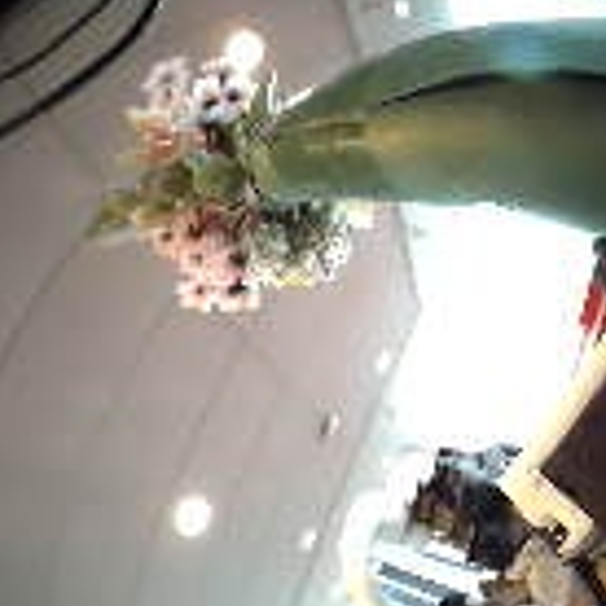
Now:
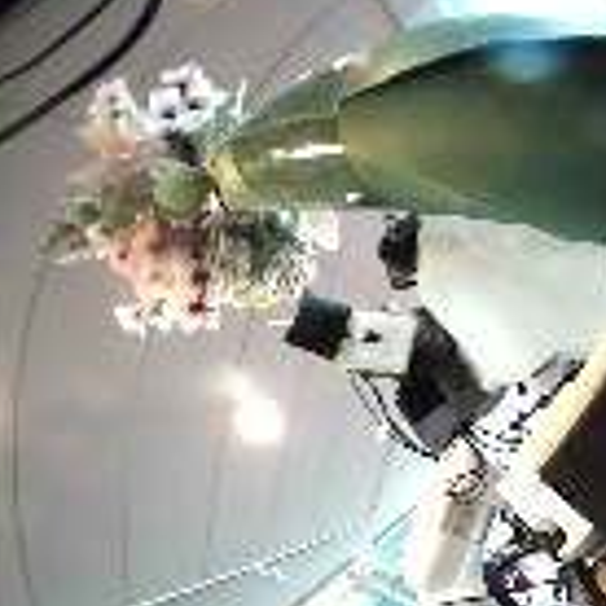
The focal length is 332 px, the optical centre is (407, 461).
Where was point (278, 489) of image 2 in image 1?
[202, 588]
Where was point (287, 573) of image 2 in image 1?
out of view
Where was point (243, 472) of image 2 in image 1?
[169, 565]
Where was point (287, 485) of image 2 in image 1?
[211, 584]
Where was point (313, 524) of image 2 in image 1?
out of view
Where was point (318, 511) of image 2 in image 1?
out of view
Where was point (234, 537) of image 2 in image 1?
out of view
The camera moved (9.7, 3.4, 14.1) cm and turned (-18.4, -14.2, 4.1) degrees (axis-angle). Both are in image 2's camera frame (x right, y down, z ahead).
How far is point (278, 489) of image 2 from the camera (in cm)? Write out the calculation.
Match in image 1: (202, 588)
Lens distortion: too large to triangulate
Depth ≈ 214.8 cm
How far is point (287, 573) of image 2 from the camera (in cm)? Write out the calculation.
Match in image 1: out of view, so can't triangulate
Depth ≈ 250.1 cm
